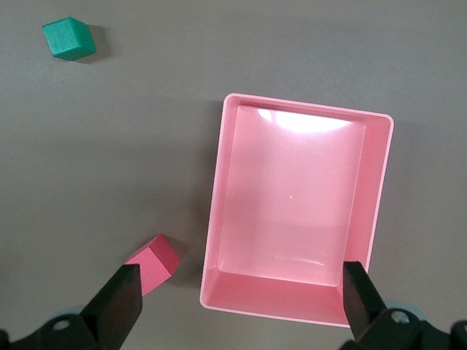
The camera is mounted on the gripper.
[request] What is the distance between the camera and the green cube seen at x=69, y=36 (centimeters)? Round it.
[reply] Around 52 cm.
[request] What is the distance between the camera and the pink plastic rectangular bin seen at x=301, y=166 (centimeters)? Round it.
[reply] Around 58 cm.
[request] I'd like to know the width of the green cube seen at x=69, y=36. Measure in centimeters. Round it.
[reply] Around 6 cm.
